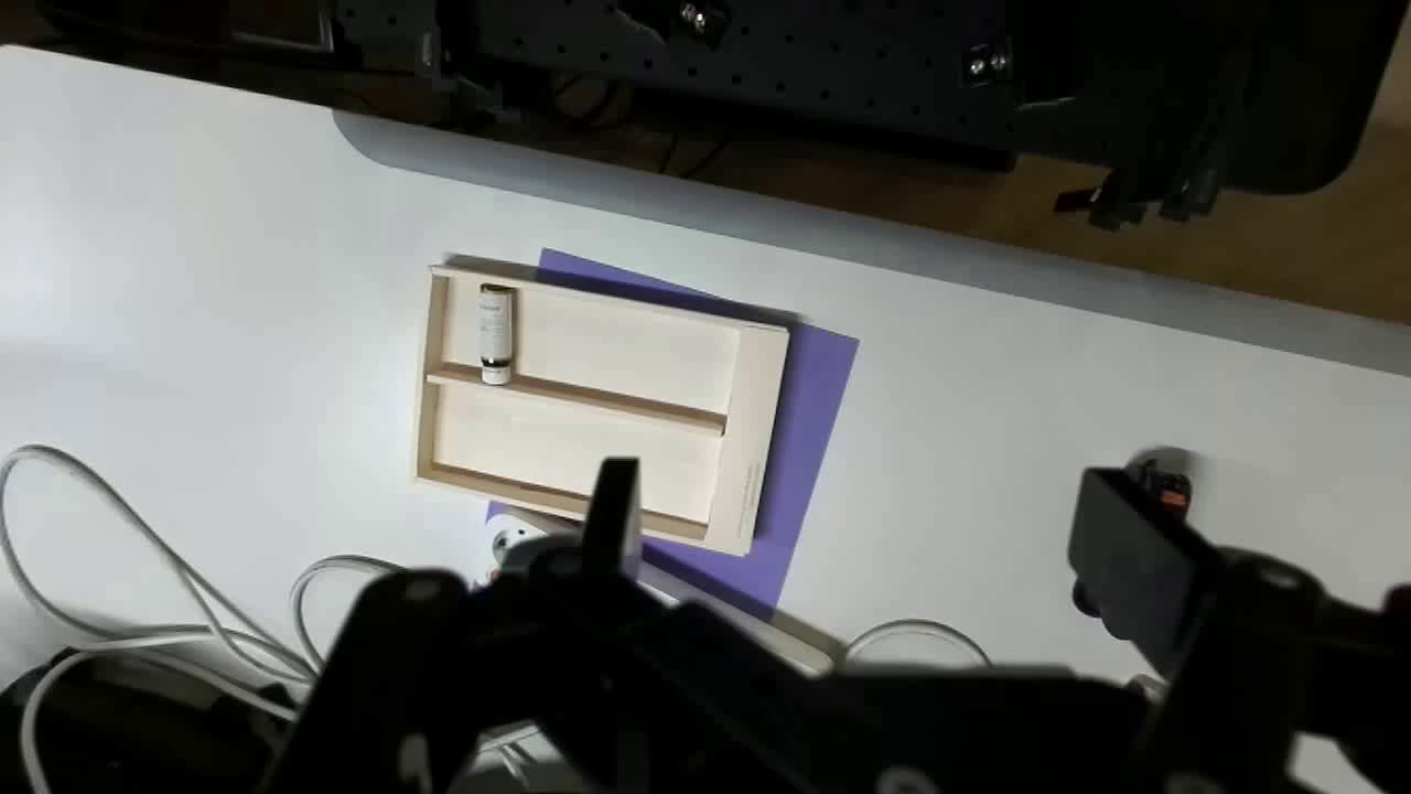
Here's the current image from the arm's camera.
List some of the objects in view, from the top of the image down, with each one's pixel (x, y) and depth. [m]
- purple paper sheet: [819, 362]; 0.629 m
- wooden tray: [692, 396]; 0.645 m
- white cable: [266, 655]; 0.756 m
- white cable: [30, 758]; 0.733 m
- white cable: [514, 758]; 0.741 m

